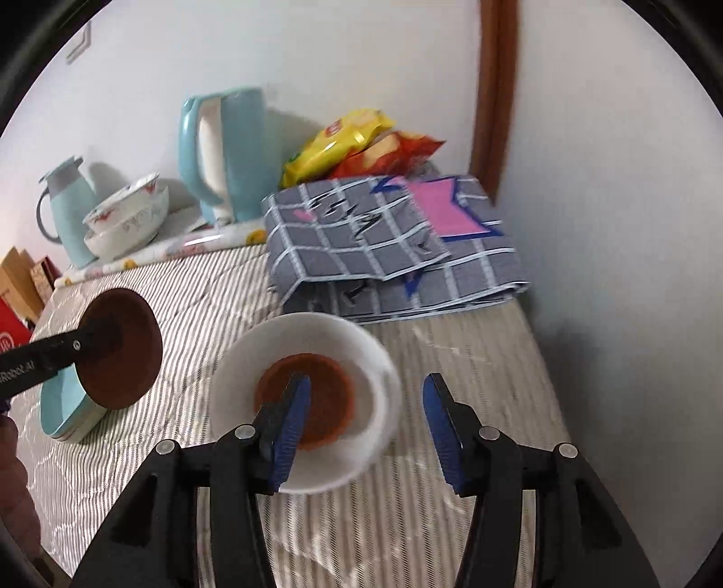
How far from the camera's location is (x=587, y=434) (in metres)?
0.26

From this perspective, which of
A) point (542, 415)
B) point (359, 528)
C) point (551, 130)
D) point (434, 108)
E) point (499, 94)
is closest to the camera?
point (359, 528)

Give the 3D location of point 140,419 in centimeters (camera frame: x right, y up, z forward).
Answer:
(-22.4, -11.0, 19.0)

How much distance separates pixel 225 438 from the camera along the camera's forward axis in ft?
0.23

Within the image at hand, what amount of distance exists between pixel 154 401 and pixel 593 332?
510mm

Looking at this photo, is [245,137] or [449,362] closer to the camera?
[449,362]

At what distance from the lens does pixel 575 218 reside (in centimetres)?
27.9

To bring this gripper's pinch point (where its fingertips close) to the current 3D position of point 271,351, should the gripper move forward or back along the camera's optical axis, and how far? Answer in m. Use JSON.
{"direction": "forward", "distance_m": 0.064}

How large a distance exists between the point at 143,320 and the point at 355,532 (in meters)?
0.19

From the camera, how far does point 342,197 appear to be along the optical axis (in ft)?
0.97

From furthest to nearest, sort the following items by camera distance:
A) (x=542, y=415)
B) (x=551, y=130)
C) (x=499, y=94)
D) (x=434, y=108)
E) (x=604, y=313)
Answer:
(x=434, y=108) → (x=499, y=94) → (x=551, y=130) → (x=604, y=313) → (x=542, y=415)

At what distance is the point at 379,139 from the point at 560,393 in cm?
46.2

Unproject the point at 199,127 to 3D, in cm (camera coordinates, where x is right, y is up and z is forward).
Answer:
(-19.3, 20.8, 22.6)

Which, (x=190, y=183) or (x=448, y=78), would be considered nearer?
(x=190, y=183)

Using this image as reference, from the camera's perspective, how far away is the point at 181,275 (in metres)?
0.32

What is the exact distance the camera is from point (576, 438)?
0.28m

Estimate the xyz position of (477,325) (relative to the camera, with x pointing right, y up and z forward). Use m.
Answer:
(0.109, -0.017, 0.259)

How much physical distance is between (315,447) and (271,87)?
1.688ft

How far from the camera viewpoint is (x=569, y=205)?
0.28 m

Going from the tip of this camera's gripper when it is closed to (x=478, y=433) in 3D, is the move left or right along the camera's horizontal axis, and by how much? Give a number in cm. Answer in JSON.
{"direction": "right", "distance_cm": 3.2}

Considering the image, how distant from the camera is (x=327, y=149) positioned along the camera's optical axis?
1.154ft

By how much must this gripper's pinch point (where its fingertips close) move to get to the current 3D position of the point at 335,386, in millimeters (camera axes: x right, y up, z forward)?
(-23, -18, 57)

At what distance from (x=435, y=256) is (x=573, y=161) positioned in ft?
0.80

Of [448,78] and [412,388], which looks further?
[448,78]

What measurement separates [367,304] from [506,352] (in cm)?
14.3

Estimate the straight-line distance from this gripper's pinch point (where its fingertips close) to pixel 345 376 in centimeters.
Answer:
6.4

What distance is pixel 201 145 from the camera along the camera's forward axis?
0.27 m
